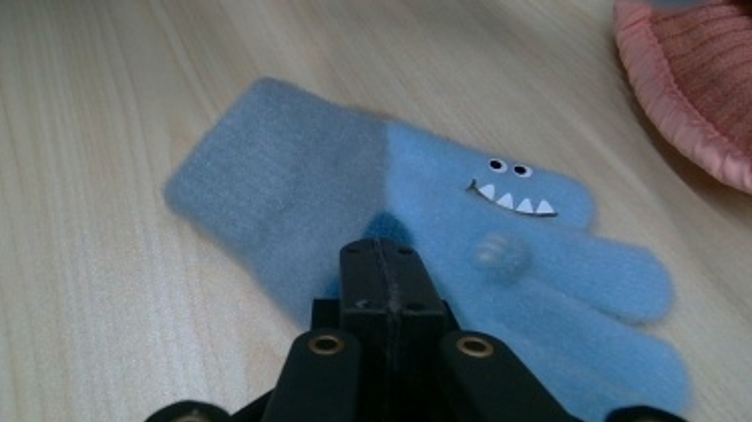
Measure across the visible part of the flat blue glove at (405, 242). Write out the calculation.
True span ≈ 13.9 cm
Edge pixels: (180, 166), (637, 321)
Apparent span = √((637 − 180)² + (321 − 166)²) = 483 px
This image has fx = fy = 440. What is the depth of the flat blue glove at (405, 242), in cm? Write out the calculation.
Distance = focal length × true span / apparent span = 440 × 13.9 / 483 = 12.7 cm
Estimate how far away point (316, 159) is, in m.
0.14
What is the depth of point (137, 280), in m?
0.13
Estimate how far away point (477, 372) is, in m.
0.06
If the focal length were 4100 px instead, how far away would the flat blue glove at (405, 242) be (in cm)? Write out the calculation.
Distance = focal length × true span / apparent span = 4100 × 13.9 / 483 = 118.0 cm
